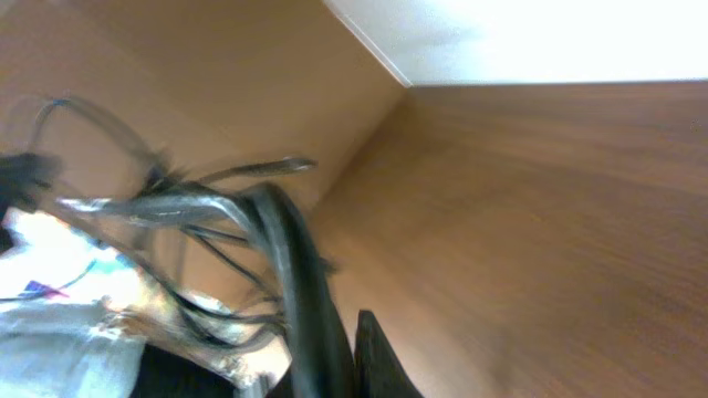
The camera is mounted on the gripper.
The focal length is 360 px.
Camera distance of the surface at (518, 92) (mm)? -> I'd say 647mm.
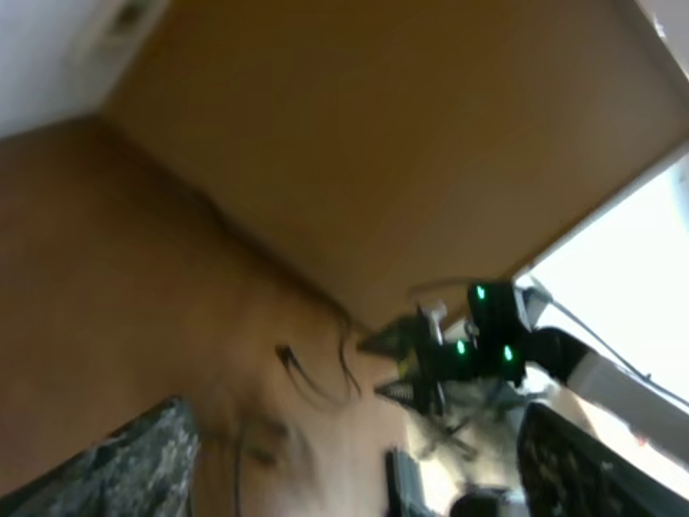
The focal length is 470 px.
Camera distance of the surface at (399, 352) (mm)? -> I'd say 600mm.
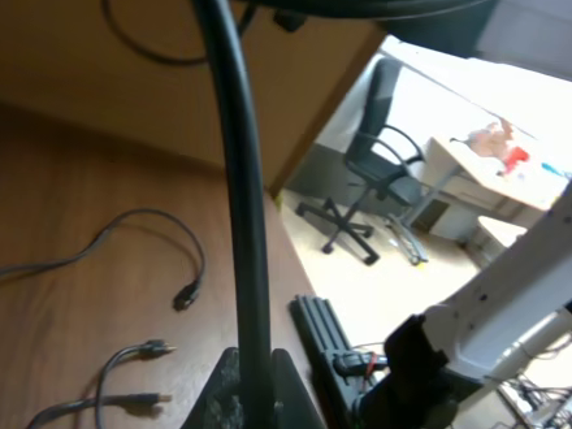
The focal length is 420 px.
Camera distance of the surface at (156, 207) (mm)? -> I'd say 639mm.
